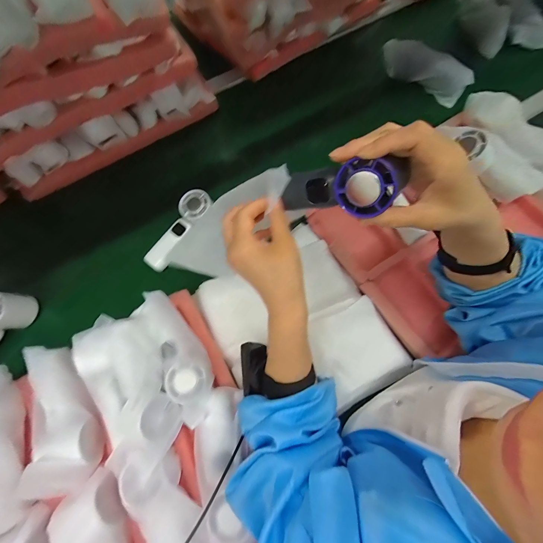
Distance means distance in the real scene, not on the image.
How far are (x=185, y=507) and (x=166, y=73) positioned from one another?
0.67 meters

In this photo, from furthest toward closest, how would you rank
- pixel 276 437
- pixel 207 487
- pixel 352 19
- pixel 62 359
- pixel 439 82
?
pixel 352 19 > pixel 439 82 > pixel 62 359 > pixel 207 487 > pixel 276 437

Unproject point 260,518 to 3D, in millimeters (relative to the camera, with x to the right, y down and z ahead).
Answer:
(-11, 264, 286)

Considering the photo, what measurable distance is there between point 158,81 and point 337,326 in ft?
1.78

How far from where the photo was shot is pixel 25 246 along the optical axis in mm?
616

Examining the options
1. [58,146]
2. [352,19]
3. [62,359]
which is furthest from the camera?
[352,19]

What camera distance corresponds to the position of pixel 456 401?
23.4 centimetres

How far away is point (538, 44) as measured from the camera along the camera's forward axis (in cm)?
68.4

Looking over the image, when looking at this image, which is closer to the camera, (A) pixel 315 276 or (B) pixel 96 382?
(B) pixel 96 382

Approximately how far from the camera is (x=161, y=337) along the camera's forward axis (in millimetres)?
368

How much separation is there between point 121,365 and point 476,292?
1.504ft

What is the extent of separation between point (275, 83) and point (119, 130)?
14.46 inches

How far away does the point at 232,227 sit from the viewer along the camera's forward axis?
269 mm

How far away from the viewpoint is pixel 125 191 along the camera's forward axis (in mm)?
666

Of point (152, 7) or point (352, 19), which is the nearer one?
point (152, 7)

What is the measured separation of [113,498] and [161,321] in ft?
0.70

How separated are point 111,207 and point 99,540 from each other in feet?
2.05

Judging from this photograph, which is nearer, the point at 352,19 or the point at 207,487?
the point at 207,487

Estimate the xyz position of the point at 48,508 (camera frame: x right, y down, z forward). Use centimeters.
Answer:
(-27.6, 29.2, 33.1)

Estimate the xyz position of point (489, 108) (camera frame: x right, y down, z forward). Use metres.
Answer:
(0.456, -0.341, 0.559)

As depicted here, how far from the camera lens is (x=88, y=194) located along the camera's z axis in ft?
2.08

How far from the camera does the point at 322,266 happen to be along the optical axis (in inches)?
19.50

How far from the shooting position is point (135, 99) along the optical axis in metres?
0.50
